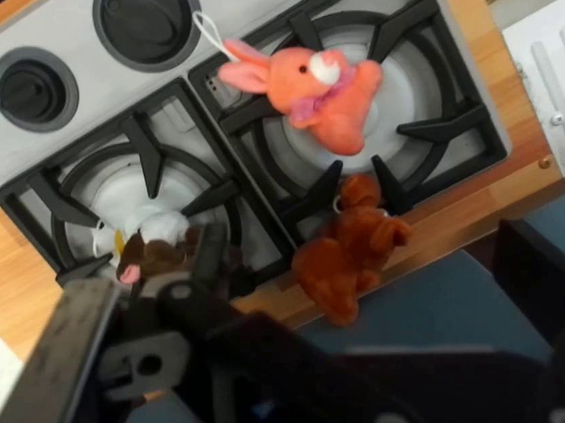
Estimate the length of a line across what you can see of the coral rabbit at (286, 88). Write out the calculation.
Real span ~ 7.8 cm
Endpoints: (218, 69), (368, 111)
Span in pixels = sqrt((368 - 218)**2 + (111 - 69)**2) = 156 px
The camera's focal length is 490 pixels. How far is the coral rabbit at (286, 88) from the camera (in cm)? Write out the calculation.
Distance from the camera = focal length * real span / span in pixels = 490 * 7.8 / 156 = 24.5 cm
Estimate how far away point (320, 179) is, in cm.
28.7
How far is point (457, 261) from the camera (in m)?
0.283
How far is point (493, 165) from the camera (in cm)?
29.0
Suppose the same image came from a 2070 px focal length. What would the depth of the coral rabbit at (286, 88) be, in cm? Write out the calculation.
Distance from the camera = focal length * real span / span in pixels = 2070 * 7.8 / 156 = 103.5 cm
